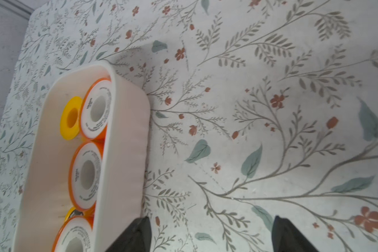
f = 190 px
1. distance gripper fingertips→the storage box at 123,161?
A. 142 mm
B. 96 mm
A. 142 mm
